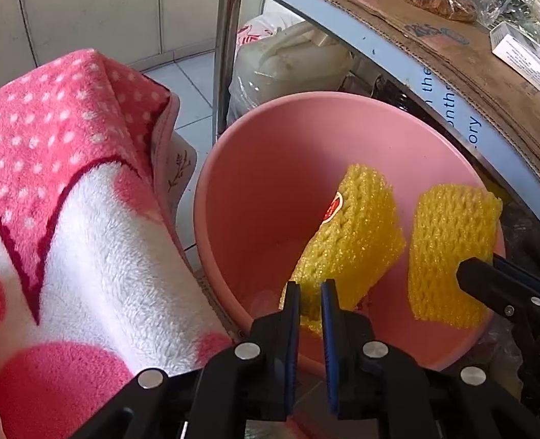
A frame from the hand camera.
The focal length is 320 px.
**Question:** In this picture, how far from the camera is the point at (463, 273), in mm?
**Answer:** 133

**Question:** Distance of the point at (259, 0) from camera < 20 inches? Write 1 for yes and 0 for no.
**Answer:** 0

